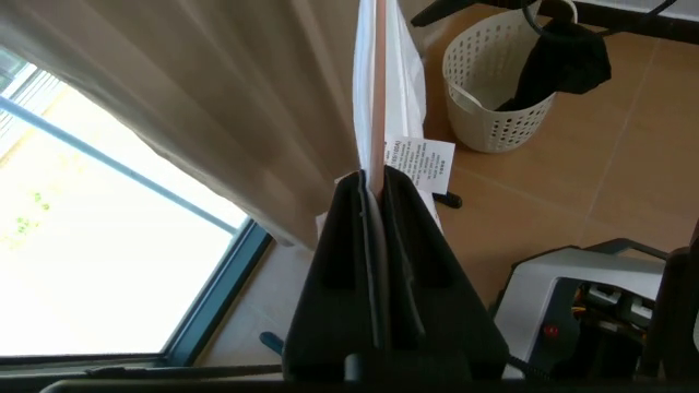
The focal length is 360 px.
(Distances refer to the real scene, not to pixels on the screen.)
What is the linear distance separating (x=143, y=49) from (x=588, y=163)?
1.360 metres

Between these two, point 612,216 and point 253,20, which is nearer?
point 253,20

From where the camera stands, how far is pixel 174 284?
1289 millimetres

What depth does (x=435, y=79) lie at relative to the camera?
1.538 m

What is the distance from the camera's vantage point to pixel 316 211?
127.2 centimetres

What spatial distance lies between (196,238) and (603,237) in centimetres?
138.2

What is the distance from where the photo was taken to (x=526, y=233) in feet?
3.912

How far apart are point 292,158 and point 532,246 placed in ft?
2.746

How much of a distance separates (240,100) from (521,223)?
39.00 inches

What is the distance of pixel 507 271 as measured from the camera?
1.158 meters

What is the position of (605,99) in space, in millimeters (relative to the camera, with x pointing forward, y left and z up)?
(1310, -980, 361)

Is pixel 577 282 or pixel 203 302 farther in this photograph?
pixel 203 302

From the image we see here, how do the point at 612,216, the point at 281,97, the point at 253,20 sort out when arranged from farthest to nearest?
the point at 612,216, the point at 281,97, the point at 253,20

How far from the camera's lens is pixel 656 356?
401 millimetres

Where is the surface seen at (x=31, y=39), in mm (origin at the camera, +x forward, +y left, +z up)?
(417, 368, 185)

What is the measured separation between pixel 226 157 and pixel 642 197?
4.231 ft

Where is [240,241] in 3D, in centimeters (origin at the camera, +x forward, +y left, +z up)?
(142.1, 41.2, -18.2)

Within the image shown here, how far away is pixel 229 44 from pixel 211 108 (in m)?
0.134

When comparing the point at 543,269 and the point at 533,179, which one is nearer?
the point at 543,269

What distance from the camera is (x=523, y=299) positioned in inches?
35.75

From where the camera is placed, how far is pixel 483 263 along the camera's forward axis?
1189 mm

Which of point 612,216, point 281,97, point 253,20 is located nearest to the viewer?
point 253,20

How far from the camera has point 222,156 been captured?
75.6 centimetres
